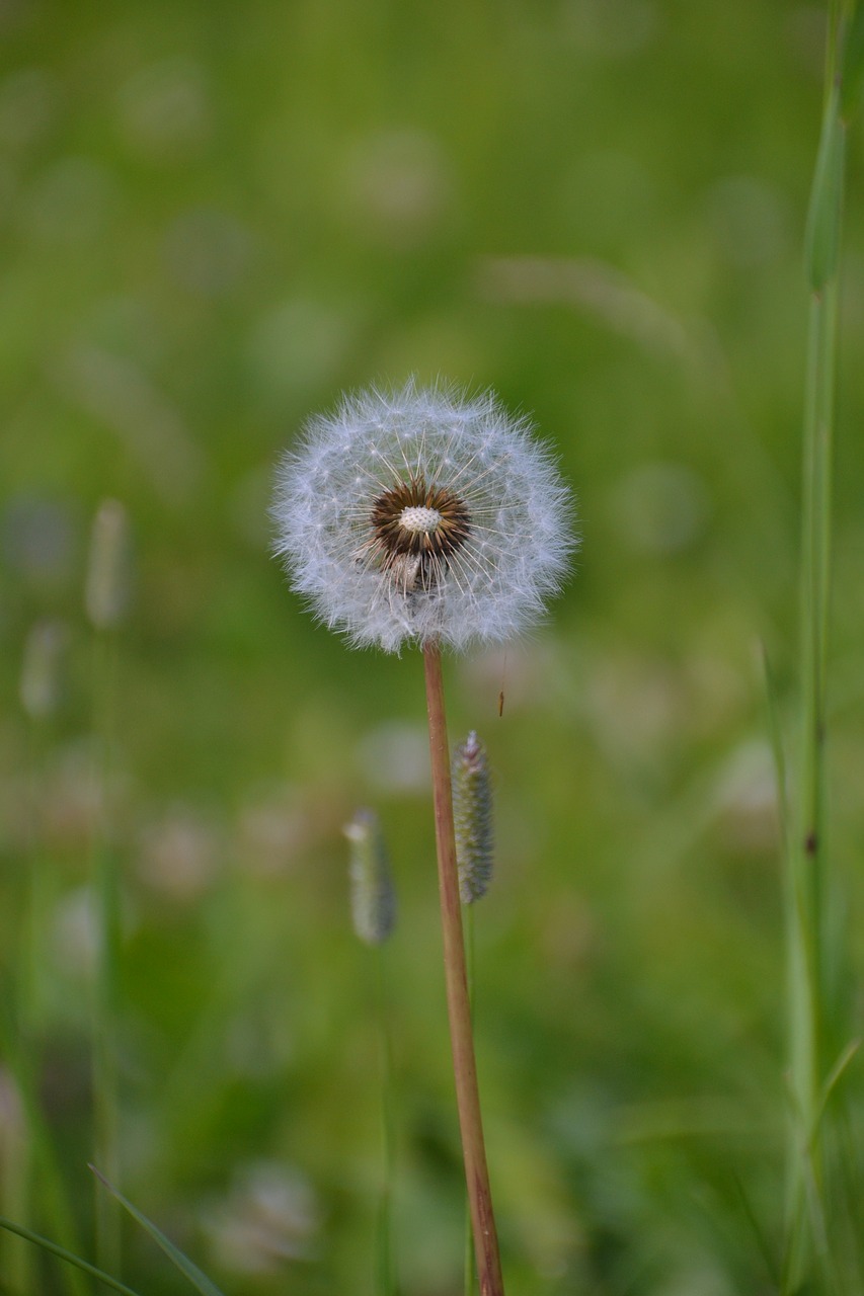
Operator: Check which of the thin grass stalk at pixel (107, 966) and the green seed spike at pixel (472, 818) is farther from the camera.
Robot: Of the thin grass stalk at pixel (107, 966) and the green seed spike at pixel (472, 818), the one sitting further away is the thin grass stalk.
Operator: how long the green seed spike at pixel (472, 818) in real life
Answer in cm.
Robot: At its longest, the green seed spike at pixel (472, 818) measures roughly 2.6 cm.
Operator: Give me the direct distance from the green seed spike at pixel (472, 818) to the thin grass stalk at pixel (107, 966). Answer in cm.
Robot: The estimated distance from the thin grass stalk at pixel (107, 966) to the green seed spike at pixel (472, 818) is 12.0 cm.
